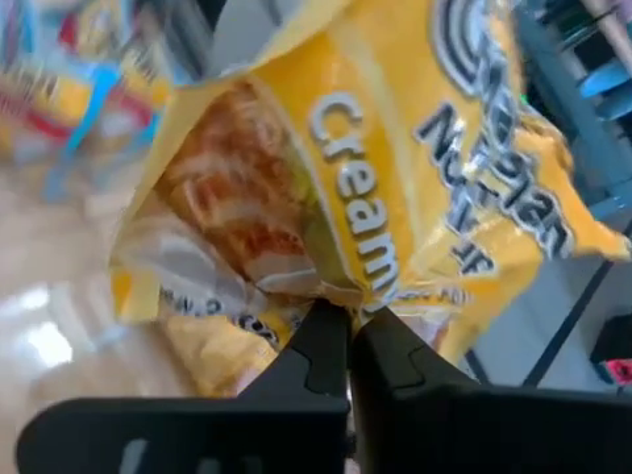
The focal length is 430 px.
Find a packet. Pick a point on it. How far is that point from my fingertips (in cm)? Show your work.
Where the fingertips would meet: pixel (338, 314), depth ≈ 10.9 cm
Packet: pixel (356, 183), depth ≈ 8.4 cm
Forward = object depth - fingertip depth = 8.4 - 10.9 = -2.5 cm
Right of the fingertips ≈ 0.1 cm
Down from the fingertips ≈ -3.0 cm
Straight-line distance = √(forward² + right² + down²) = √((-2.5)² + 0.1² + (-3.0)²) = 3.9 cm
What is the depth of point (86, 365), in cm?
30.2
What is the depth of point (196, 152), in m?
0.093
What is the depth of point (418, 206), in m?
0.089
